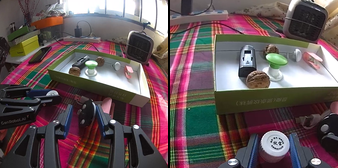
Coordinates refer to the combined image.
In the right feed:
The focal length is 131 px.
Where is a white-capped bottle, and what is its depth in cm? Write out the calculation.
Pixel: (275, 146)
Opposite edges: (261, 138), (286, 154)
Span in the image = √((286 - 261)² + (154 - 138)²) = 30 px
Physical span ≈ 2.6 cm
Depth = focal length × physical span / span in the image = 131 × 2.6 / 30 = 11.4 cm
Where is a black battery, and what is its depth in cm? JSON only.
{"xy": [246, 61], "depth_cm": 17.8}
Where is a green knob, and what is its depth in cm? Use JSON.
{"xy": [276, 65], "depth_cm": 17.7}
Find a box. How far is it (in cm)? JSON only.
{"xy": [273, 101], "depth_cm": 14.7}
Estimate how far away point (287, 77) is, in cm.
21.3
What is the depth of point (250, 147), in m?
0.095
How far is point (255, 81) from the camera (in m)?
0.155
